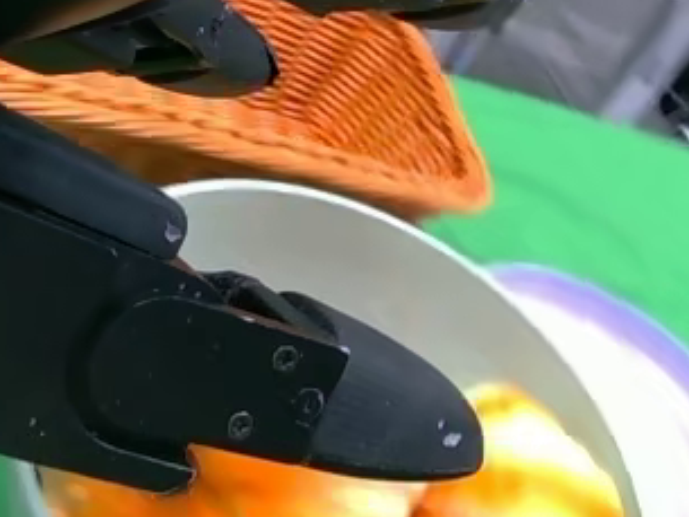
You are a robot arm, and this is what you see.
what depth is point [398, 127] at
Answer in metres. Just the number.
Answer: 0.485
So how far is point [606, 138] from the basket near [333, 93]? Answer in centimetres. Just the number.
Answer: 33.3
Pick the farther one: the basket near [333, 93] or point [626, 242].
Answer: point [626, 242]
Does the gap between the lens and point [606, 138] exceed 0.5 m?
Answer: yes
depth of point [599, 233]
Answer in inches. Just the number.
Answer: 24.9
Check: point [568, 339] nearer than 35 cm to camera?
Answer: no
